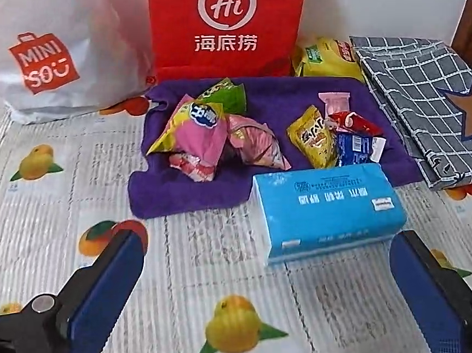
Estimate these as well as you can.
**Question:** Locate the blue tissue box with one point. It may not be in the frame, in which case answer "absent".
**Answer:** (328, 207)

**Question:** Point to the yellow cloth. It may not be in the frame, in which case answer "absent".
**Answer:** absent

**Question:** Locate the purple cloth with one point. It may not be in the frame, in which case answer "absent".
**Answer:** (185, 188)

